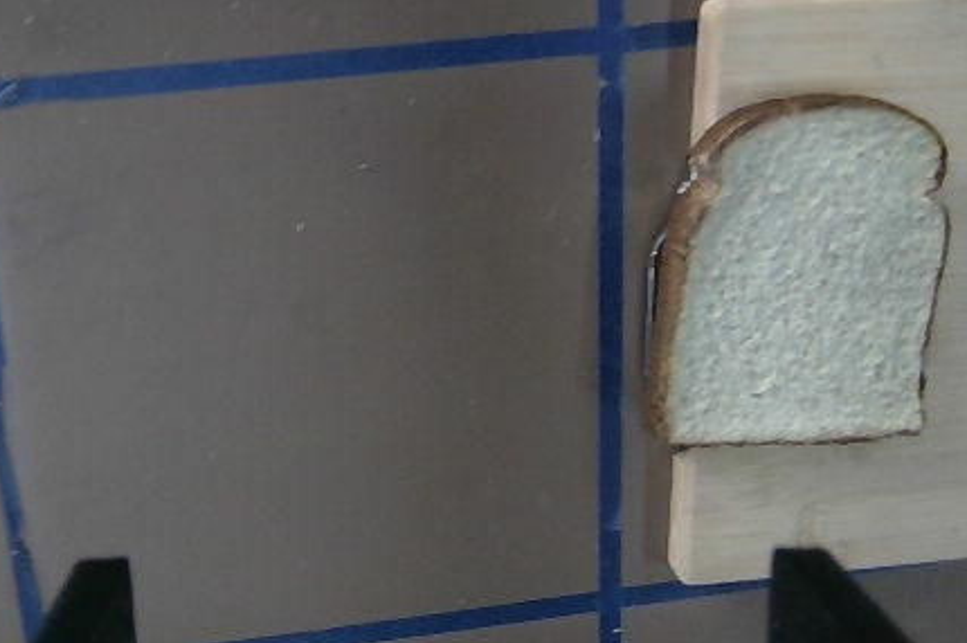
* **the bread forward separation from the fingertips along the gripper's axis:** 8.9 in
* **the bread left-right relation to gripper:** right
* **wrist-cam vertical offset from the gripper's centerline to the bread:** 0.5 in up
